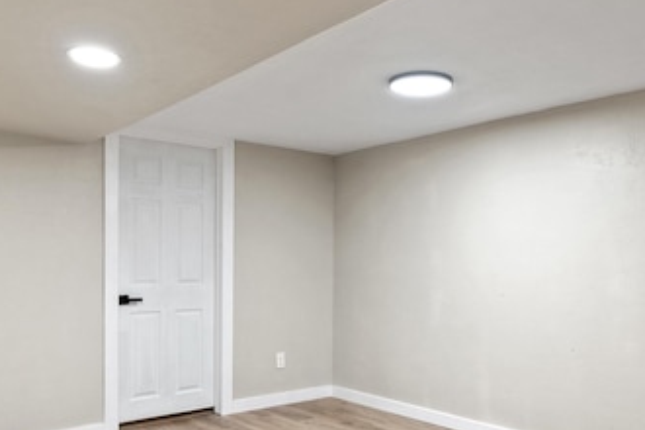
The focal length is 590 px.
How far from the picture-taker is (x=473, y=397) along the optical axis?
4068 mm

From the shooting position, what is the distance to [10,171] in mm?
3927

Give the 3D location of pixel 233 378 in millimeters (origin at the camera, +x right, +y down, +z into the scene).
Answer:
(-711, 1336, 4749)

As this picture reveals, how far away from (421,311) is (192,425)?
6.37 feet

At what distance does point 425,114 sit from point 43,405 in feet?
10.3

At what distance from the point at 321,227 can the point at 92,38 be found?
3298mm

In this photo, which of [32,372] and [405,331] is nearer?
[32,372]

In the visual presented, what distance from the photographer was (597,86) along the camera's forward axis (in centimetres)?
323

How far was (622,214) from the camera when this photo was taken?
3.32m

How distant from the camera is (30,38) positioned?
7.33 ft

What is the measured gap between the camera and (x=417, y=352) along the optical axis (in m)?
4.53

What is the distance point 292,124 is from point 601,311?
2.37 metres

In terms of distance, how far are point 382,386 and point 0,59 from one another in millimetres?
3556

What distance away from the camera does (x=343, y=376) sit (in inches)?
204

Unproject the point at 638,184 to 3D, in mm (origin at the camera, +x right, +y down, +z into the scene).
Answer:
(1801, -168, 3262)

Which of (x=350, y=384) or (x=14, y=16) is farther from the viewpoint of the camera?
(x=350, y=384)

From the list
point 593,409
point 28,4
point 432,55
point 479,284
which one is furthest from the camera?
point 479,284

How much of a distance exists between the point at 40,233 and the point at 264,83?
187cm

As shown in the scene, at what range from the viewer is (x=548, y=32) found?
250cm

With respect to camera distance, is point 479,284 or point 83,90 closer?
point 83,90

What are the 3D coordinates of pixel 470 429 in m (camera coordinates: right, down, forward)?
(1.07, 1.54, 4.05)

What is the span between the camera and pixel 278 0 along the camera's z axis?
5.95 feet

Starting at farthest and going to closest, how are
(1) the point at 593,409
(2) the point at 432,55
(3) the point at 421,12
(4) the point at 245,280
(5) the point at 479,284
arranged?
1. (4) the point at 245,280
2. (5) the point at 479,284
3. (1) the point at 593,409
4. (2) the point at 432,55
5. (3) the point at 421,12
